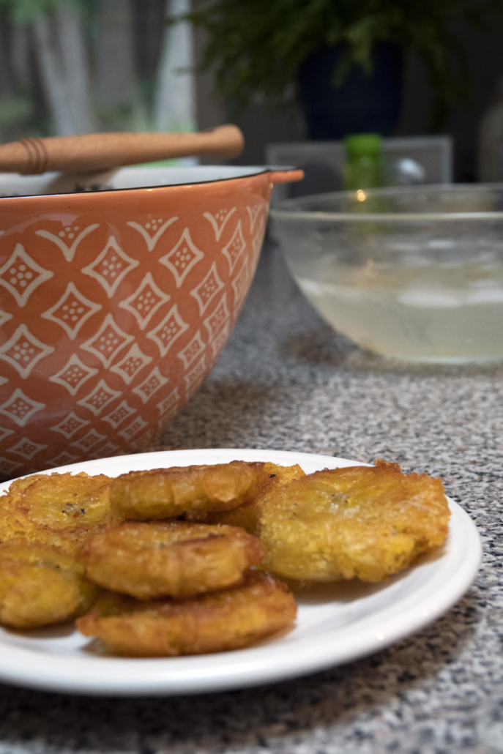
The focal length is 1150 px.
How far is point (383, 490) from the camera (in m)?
0.456
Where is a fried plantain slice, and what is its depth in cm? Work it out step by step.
Position in the image: (192, 619)
Endpoints: (81, 631), (296, 607)
Size in pixels = √((296 - 81)² + (631 - 607)²) = 216 px
Physical size ≈ 7.3 cm
Distance from the camera = focal length × physical size / size in pixels = 1150 × 7.3 / 216 = 38.9 cm
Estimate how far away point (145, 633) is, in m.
0.386
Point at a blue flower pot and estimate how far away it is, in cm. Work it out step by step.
Position in the image: (351, 95)
Endpoints: (300, 106), (401, 81)
Size in pixels = √((401 - 300)² + (106 - 81)²) = 104 px
Physical size ≈ 13.5 cm
Distance from the camera = focal length × physical size / size in pixels = 1150 × 13.5 / 104 = 149.3 cm
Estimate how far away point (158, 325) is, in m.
0.562
